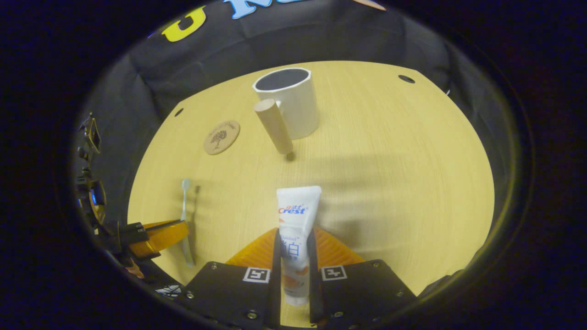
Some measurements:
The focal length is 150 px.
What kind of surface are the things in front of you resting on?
They are on a light wood-coloured tabletop.
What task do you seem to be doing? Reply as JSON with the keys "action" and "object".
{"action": "gripping", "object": "toothpaste tube"}
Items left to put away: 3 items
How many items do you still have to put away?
I still have 3 items to put away.
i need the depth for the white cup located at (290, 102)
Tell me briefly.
Looks like 16 centimeters.
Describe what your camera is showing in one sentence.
A gripper with orange fingers is at a Crest toothpaste tube on a light wooden table, with a white mug, a round wooden disc and a toothbrush further off.
